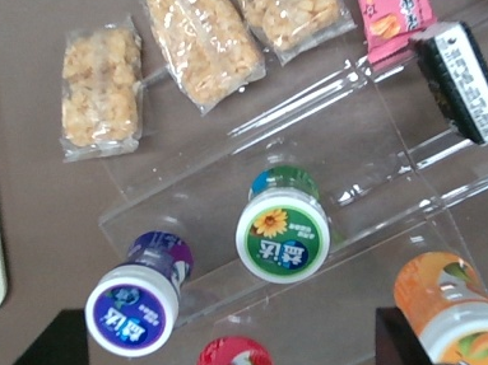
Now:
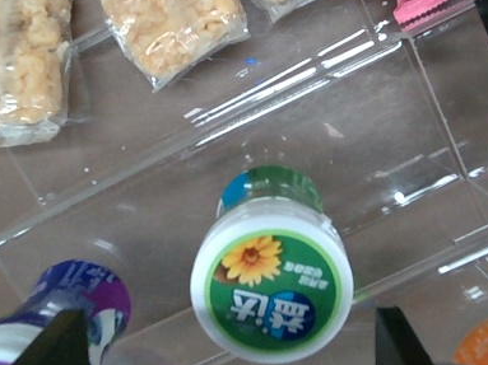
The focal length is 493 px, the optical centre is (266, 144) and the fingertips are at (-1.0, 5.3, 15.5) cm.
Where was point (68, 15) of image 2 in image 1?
[138, 61]
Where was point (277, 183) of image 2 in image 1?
[287, 178]
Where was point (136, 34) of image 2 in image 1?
[188, 76]
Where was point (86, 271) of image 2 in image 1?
[164, 237]
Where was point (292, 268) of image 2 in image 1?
[293, 227]
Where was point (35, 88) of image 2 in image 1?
[121, 116]
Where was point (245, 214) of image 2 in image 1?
[266, 197]
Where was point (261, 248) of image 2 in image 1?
[275, 216]
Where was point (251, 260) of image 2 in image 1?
[270, 222]
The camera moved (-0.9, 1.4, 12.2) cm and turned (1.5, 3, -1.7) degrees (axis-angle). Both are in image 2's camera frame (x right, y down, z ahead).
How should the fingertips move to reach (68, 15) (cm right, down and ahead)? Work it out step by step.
In image 1: (138, 61)
Lens distortion: small
With the camera's turn undone = (138, 61) rotated by (-1.5, -3, 1.7) degrees = (113, 69)
Shift in y = 69 − 15 = 54 px
Pixels from centre = 69 − 144 = -75 px
Depth = (focal length × move down − pixels from centre × move ahead) ÷ shift = (493 × 1.4 − (-75) × 12.2) ÷ 54 = (690.2 − (-915)) ÷ 54 = 1605.2 ÷ 54 = 29.7 cm
Right of the camera = (x − centre x) × depth ÷ focal length = (68 − 266) × 29.7 ÷ 493 = -11.9 cm
Down from the camera = (y − centre y) × depth ÷ focal length = (15 − 144) × 29.7 ÷ 493 = -7.8 cm
From the fingertips = (right, down, depth) − fingertips = (-11.9, -7.8, 29.7) − (-1.0, 5.3, 15.5) = (-10.9, -13.1, 14.2) cm
Would closing now pinch that exact spot? no
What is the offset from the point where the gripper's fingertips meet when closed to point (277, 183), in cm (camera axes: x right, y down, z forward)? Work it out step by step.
In image 1: (287, 178)
Lens distortion: small, but the point shifts too little to triangulate reliably
Estimated depth ≈ 20.0 cm
Right of the camera = (x − centre x) × depth ÷ focal length = (277 − 266) × 20.0 ÷ 493 = 0.4 cm
Down from the camera = (y − centre y) × depth ÷ focal length = (183 − 144) × 20.0 ÷ 493 = 1.6 cm
From the fingertips = (right, down, depth) − fingertips = (0.4, 1.6, 20.0) − (-1.0, 5.3, 15.5) = (1.4, -3.7, 4.5) cm
Would closing now pinch that exact spot? no
